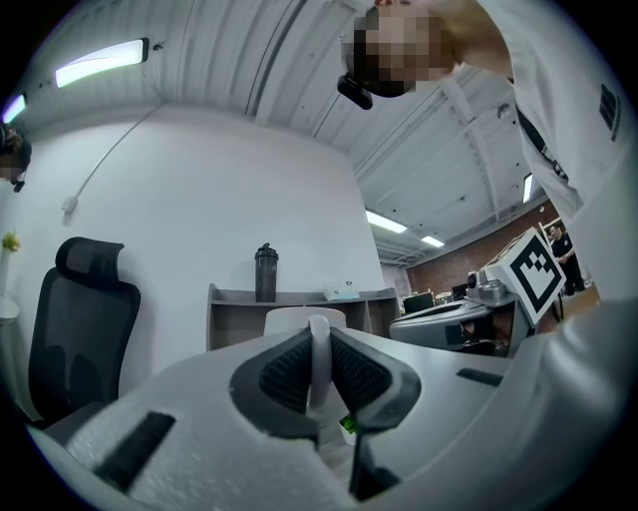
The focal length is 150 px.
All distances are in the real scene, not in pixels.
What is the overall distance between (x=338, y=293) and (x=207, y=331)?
0.485 m

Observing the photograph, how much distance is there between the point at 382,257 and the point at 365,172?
2.875 m

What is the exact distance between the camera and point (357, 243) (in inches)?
38.94

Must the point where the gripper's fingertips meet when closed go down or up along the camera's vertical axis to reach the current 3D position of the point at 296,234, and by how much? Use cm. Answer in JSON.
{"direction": "up", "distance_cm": 16.4}

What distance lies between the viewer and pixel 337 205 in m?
1.043

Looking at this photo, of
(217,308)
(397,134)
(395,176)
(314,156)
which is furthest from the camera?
(395,176)

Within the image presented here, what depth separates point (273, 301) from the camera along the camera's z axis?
1.645ft

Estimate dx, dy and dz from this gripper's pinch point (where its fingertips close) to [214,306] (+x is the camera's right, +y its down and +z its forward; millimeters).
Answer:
(-349, 115, 309)

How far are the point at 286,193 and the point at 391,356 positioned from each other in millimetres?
928

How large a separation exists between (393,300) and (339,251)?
16.73 inches

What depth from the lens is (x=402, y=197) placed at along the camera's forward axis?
7.508 feet

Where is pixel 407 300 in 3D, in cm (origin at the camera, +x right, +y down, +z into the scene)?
(165.6, 86.8, 255.5)

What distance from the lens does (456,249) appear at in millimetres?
3797

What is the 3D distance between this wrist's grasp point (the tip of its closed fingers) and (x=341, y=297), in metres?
0.524

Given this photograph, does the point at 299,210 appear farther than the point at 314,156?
No

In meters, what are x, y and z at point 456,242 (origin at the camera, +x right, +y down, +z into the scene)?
(4.213, -0.404, 3.713)

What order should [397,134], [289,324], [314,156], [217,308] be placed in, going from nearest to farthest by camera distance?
[289,324] < [217,308] < [314,156] < [397,134]

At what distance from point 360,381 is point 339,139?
1.932m

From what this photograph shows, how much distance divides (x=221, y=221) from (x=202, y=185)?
0.250 m

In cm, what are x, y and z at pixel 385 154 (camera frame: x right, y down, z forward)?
(81.5, -125.5, 158.2)

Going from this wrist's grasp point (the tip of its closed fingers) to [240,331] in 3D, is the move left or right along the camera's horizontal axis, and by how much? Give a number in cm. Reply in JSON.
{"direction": "left", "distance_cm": 29.9}

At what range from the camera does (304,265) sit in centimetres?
72.7

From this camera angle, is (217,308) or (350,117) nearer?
(217,308)

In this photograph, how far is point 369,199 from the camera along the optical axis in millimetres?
2341

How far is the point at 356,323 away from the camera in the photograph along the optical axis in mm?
688

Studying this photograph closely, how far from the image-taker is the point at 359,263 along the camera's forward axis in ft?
3.016

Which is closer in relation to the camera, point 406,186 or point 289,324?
point 289,324
